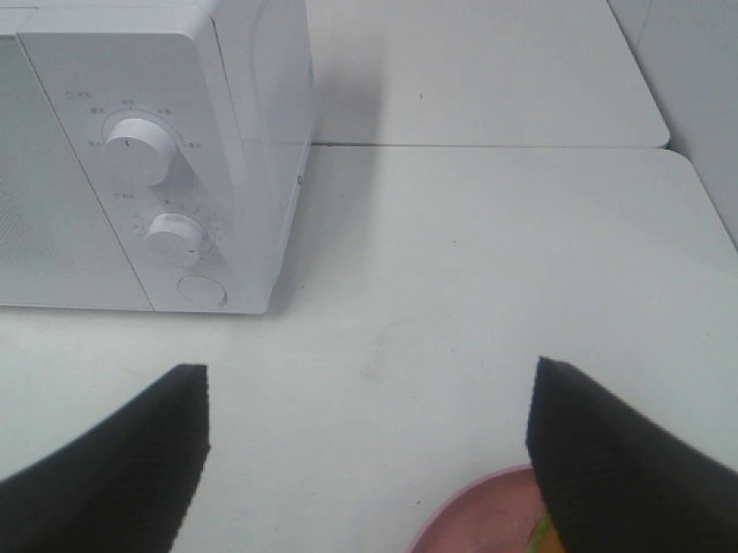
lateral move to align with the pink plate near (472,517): right 7 cm
